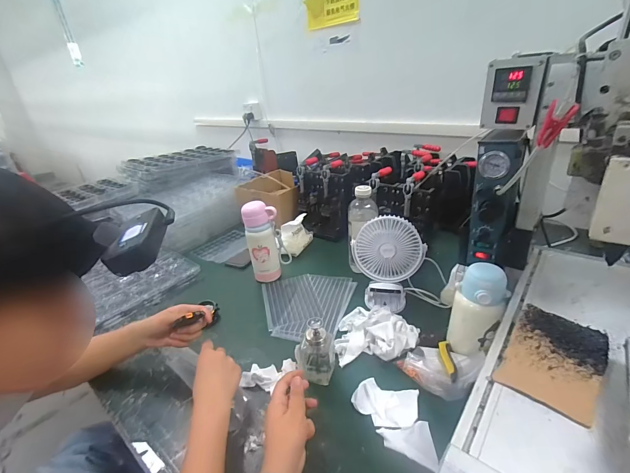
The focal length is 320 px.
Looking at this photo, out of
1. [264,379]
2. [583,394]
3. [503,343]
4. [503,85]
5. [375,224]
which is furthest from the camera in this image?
[375,224]

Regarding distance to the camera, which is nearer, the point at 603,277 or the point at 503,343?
the point at 503,343

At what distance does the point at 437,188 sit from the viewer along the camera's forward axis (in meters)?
1.015

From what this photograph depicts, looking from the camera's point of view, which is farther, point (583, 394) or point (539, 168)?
point (539, 168)

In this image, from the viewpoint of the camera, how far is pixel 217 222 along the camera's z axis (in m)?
1.170

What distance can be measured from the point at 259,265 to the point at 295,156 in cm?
73.5

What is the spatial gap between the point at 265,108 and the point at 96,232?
1480 mm

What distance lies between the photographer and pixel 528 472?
0.295 meters

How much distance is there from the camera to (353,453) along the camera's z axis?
457mm

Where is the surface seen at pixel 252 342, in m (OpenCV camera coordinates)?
(-0.130, 0.222, 0.664)

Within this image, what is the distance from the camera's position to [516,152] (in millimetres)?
500

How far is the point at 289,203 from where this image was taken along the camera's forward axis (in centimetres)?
112.7

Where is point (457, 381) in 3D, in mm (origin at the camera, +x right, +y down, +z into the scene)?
(230, 234, 515)

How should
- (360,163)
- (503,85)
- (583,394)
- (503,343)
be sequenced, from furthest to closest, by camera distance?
(360,163), (503,85), (503,343), (583,394)

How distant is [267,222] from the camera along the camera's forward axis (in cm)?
80.1

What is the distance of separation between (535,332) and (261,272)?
0.594 metres

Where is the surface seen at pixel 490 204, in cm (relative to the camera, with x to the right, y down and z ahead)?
(29.5, -5.3, 53.6)

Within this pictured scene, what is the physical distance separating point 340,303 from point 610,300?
18.77 inches

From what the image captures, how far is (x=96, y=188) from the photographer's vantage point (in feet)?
4.089

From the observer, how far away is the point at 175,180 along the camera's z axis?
1.300 m

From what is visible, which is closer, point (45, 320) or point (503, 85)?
point (45, 320)

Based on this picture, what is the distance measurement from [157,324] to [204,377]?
0.146 m

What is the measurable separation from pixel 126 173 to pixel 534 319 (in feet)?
4.716
